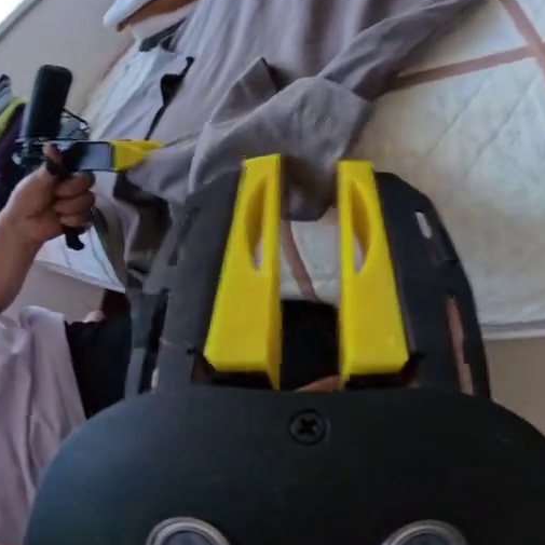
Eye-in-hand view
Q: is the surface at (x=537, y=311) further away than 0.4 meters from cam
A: No.
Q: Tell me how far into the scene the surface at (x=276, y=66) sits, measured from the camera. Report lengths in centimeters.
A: 22.9 centimeters.
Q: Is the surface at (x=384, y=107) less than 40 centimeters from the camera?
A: Yes.
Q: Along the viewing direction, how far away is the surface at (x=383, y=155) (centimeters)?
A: 15.8 centimeters.
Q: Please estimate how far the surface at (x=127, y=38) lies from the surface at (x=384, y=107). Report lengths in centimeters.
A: 160.0 centimeters.
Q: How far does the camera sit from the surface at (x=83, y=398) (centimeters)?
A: 32.2 centimeters.
